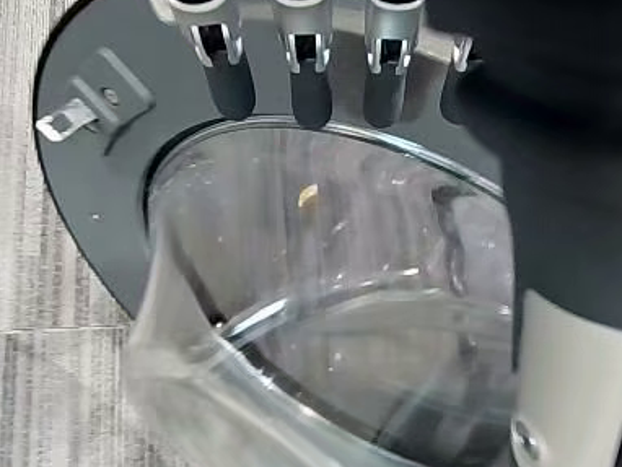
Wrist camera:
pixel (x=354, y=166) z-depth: 19.2 cm
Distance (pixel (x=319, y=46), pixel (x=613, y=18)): 9.8 cm
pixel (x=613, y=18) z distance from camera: 4.7 cm
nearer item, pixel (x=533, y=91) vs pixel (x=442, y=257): pixel (x=533, y=91)
